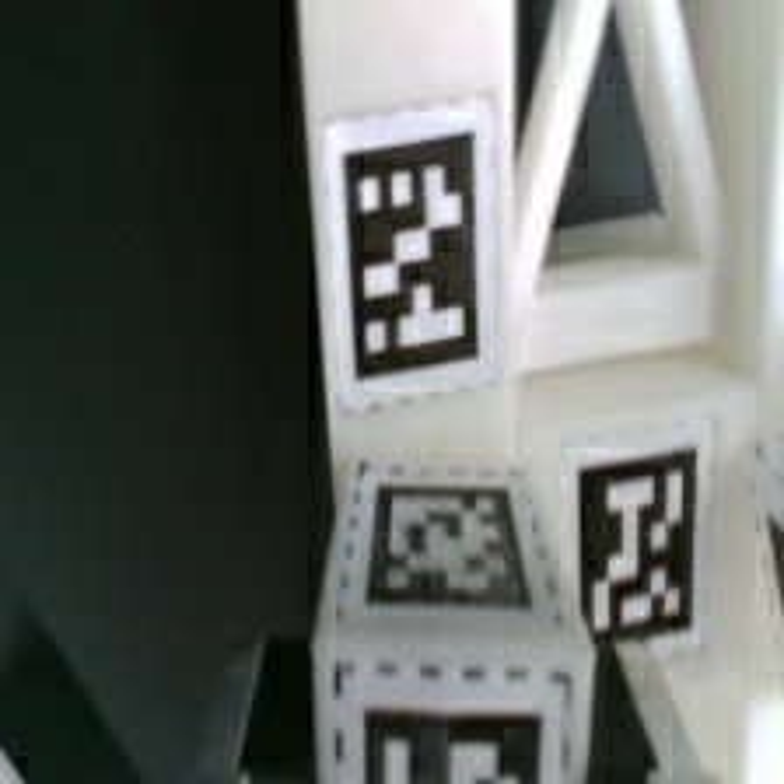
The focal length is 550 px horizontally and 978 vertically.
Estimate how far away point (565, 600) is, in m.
0.065
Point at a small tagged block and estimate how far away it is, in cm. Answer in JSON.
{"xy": [446, 652], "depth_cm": 6.0}
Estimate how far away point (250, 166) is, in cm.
18.0
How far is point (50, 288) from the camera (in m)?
0.181
